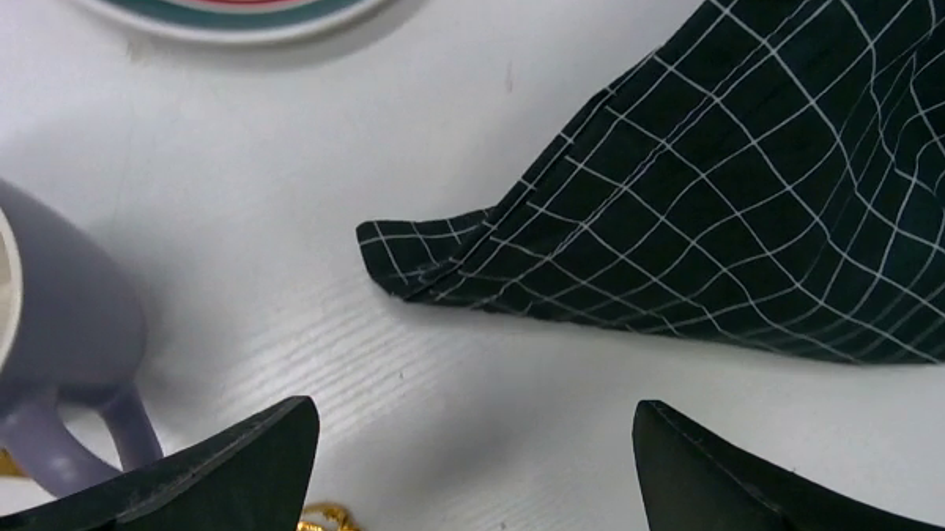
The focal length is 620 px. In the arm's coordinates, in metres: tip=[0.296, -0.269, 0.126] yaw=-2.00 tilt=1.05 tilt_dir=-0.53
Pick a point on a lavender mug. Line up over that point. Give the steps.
Lavender mug: at (63, 333)
Where the gripper would land: (438, 425)
Gap right in the image ≈ -0.106 m
Gap up in the image ≈ 0.021 m
Image right, in the arm's axes = (cos(yaw), sin(yaw)) = (cos(-2.00), sin(-2.00)) = (-0.416, -0.909)
Image up, in the arm's axes = (-sin(yaw), cos(yaw)) = (0.909, -0.416)
Move = gap right * image right + gap up * image up = -0.106 * (-0.416, -0.909) + 0.021 * (0.909, -0.416) = (0.063, 0.088) m
New position = tip + move = (0.296, -0.269) + (0.063, 0.088) = (0.359, -0.181) m
Length of the move = sqrt(0.063^2 + 0.088^2) = 0.108 m
Already lined up (within 0.02 m)? 0.108 >= 0.02, so no
